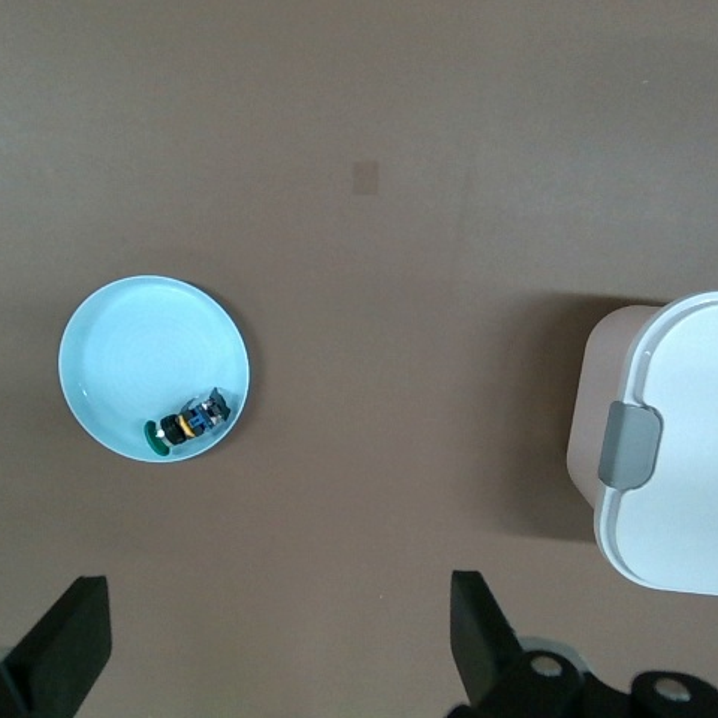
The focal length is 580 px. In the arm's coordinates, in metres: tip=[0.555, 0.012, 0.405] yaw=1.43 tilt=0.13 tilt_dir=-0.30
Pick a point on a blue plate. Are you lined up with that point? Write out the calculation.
Blue plate: pixel (151, 343)
Going straight down, the gripper lands at: (318, 338)
Gap right in the picture ~ -0.165 m
Gap up in the picture ~ -0.003 m
Picture right, in the arm's axes = (cos(yaw), sin(yaw)) = (cos(1.43), sin(1.43)) = (0.140, 0.990)
Picture up, in the arm's axes = (-sin(yaw), cos(yaw)) = (-0.990, 0.140)
Move = gap right * picture right + gap up * picture up = -0.165 * (0.140, 0.990) + (-0.003) * (-0.990, 0.140) = (-0.020, -0.164) m
Target = tip + move = (0.555, 0.012) + (-0.020, -0.164) = (0.535, -0.152) m
Length of the move = sqrt((-0.020)**2 + (-0.164)**2) = 0.165 m
Lined up (within 0.02 m)? 0.165 >= 0.02, so no
